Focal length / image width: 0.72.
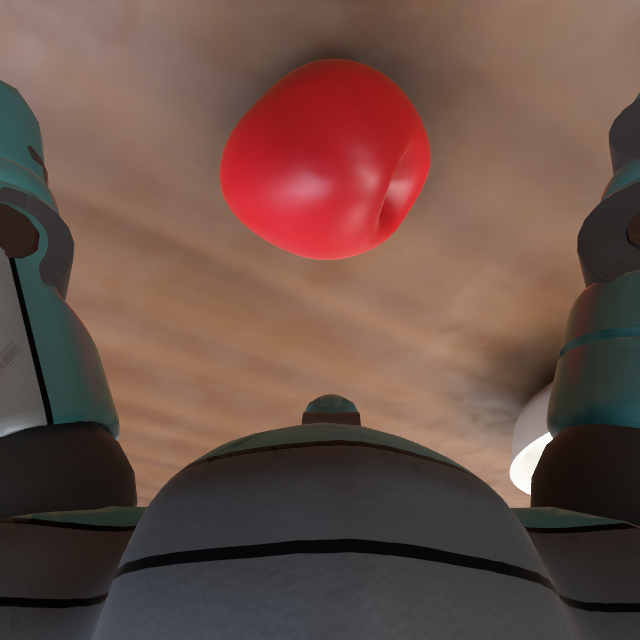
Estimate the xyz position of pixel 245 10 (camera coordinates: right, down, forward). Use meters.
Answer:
(-0.023, -0.096, 0.145)

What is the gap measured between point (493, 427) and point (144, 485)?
326 mm

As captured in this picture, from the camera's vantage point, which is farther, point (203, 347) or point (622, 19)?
point (203, 347)

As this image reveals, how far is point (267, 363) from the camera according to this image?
291mm

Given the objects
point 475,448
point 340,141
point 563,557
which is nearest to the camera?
point 563,557

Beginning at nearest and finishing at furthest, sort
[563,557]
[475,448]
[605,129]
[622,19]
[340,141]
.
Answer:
[563,557]
[340,141]
[622,19]
[605,129]
[475,448]

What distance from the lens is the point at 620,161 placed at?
8.3 centimetres

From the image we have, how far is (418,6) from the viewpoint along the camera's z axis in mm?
144

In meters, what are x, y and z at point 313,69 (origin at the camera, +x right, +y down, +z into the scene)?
(-0.002, -0.071, 0.133)

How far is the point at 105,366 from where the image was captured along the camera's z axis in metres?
0.30

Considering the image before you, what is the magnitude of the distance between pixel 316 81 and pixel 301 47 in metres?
0.03

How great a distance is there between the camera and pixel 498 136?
175 mm

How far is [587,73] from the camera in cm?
15.8

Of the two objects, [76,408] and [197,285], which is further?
[197,285]

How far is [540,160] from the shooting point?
182mm

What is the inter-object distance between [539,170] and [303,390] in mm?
194

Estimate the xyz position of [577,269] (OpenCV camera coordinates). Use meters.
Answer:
(0.125, -0.024, 0.226)

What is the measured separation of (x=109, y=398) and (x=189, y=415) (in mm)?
288

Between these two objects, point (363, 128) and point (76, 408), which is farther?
point (363, 128)

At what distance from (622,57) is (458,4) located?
0.194ft

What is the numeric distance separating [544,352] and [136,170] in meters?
0.24

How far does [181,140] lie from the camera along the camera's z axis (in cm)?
17.8

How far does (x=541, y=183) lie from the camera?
190 mm
